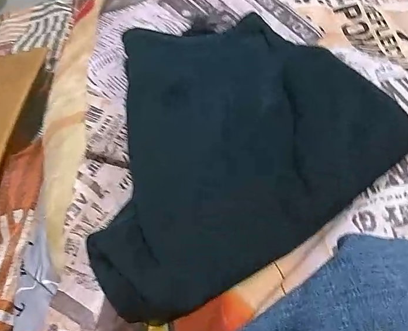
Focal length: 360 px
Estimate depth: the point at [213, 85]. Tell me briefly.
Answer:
The depth of the point at [213, 85] is 35.0 cm.
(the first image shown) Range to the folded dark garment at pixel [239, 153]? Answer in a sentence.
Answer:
The estimated depth of the folded dark garment at pixel [239, 153] from the camera is 27.8 cm.
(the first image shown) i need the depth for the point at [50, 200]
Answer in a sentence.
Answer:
The distance from the camera to the point at [50, 200] is 32.0 cm.
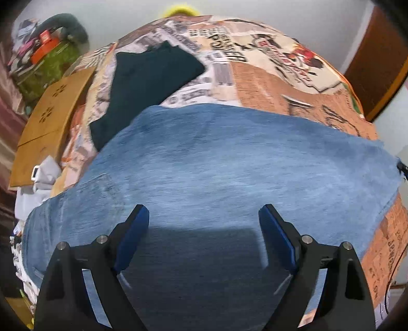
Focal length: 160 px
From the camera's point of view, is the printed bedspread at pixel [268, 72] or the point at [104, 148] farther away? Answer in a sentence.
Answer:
Seen from the camera, of the point at [104, 148] and the printed bedspread at pixel [268, 72] the further one is the printed bedspread at pixel [268, 72].
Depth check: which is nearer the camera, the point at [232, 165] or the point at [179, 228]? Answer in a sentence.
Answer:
Comparing the point at [232, 165] and the point at [179, 228], the smaller distance from the camera belongs to the point at [179, 228].
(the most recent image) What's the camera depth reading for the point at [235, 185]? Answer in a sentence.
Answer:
From the look of it, the point at [235, 185] is 13.3 cm from the camera.
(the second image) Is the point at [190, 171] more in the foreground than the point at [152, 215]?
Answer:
No.
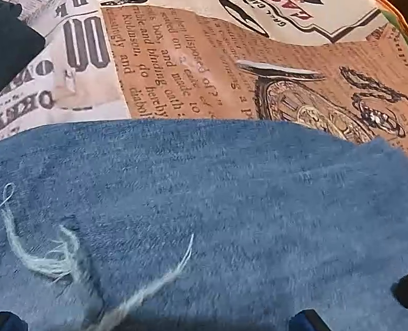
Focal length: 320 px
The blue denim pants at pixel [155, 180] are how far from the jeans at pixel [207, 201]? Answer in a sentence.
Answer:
The Euclidean distance from the jeans at pixel [207, 201] to the blue denim pants at pixel [155, 180] measures 2.5 cm.
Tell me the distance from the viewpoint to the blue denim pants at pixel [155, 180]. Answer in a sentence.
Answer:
The z-distance from the camera to the blue denim pants at pixel [155, 180] is 14.1 cm.
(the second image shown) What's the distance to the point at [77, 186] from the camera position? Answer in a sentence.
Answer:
Relative to the camera, the point at [77, 186] sits at a depth of 16.1 cm.
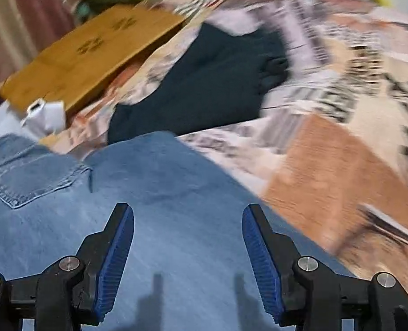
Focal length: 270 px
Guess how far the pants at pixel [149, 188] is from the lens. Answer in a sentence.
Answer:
The distance from the camera to the pants at pixel [149, 188] is 24.4 cm.
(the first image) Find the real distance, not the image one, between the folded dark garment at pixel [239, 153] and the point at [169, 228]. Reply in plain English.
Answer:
Straight-line distance, the folded dark garment at pixel [239, 153] to the point at [169, 228]: 7.9 cm.
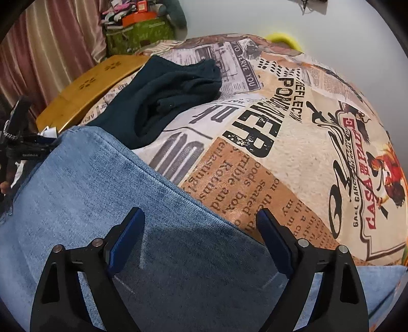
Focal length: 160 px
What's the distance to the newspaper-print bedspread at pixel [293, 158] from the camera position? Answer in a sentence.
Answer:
In this image, the depth of the newspaper-print bedspread at pixel [293, 158] is roughly 13.0 cm.
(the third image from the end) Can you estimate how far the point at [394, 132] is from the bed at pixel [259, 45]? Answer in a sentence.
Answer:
The straight-line distance between the bed at pixel [259, 45] and the point at [394, 132] is 15.6 cm.
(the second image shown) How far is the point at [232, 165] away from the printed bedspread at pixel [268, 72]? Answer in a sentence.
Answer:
Between the point at [232, 165] and the printed bedspread at pixel [268, 72], the distance is 25.4 cm.
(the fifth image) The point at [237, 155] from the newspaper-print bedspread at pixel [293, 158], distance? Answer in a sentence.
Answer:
Measured point to point, the point at [237, 155] and the newspaper-print bedspread at pixel [293, 158] are 5.9 cm apart.
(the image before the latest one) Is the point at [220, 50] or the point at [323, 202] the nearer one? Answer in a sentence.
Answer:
Depth-wise, of the point at [220, 50] and the point at [323, 202], the nearer is the point at [323, 202].
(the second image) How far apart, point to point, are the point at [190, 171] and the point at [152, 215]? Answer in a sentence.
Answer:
The point at [190, 171] and the point at [152, 215] are 5.1 cm apart.
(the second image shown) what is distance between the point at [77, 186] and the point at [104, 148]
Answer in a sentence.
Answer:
The estimated distance from the point at [104, 148] to the point at [77, 186] is 6.6 cm.
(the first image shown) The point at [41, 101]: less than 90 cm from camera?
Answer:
Yes.
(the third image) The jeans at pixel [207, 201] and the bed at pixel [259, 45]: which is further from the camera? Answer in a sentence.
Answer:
Depth comparison of the jeans at pixel [207, 201] and the bed at pixel [259, 45]: the farther is the bed.
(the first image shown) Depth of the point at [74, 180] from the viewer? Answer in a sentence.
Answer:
The point at [74, 180] has a depth from the camera of 32.3 cm.
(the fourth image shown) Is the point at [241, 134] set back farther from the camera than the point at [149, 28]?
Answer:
No.
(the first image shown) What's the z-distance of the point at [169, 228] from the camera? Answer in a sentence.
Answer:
The point at [169, 228] has a depth from the camera of 25.1 cm.
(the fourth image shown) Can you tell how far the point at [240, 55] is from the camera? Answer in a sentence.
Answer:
From the look of it, the point at [240, 55] is 46.0 cm from the camera.
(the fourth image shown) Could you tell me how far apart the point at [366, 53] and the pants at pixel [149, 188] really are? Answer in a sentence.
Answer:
distance from the point at [366, 53] to the pants at pixel [149, 188] is roughly 49.4 cm
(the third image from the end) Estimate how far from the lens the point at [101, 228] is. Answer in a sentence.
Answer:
The camera is separated from the point at [101, 228] by 11.8 cm.
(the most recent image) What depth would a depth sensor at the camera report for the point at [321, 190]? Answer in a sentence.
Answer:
The distance between the lens and the point at [321, 190] is 12.6 cm.
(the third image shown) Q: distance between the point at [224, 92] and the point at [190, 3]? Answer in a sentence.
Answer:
The straight-line distance between the point at [224, 92] and the point at [190, 3] is 12.3 cm.
